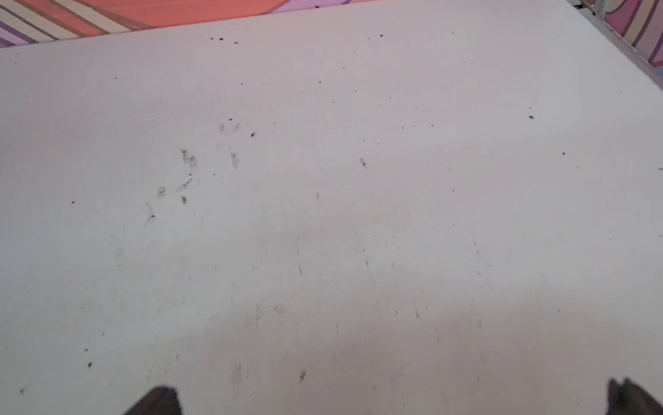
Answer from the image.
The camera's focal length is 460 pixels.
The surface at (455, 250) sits 22 centimetres from the camera.
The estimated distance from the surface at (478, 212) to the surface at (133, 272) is 17 centimetres.
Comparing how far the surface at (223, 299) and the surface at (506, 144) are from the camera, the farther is the surface at (506, 144).
